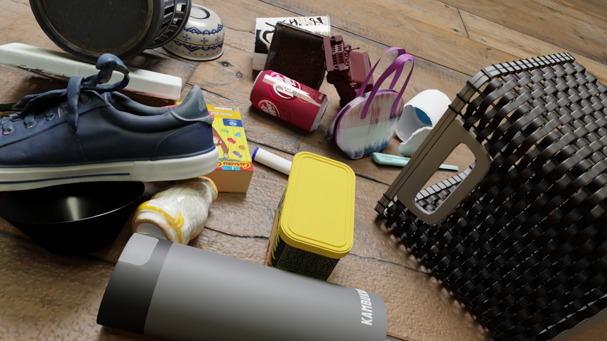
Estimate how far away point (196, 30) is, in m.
0.73
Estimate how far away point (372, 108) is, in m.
0.62
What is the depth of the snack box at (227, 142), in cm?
56.8
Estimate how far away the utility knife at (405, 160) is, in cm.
71.2
